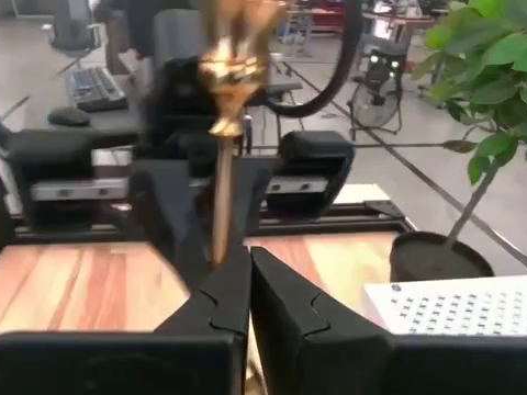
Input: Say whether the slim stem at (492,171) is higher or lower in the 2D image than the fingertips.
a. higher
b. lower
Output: a. higher
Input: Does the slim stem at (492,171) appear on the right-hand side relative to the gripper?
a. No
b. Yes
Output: b. Yes
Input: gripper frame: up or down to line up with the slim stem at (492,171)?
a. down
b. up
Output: a. down
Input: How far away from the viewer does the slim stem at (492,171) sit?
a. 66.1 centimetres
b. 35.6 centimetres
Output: b. 35.6 centimetres
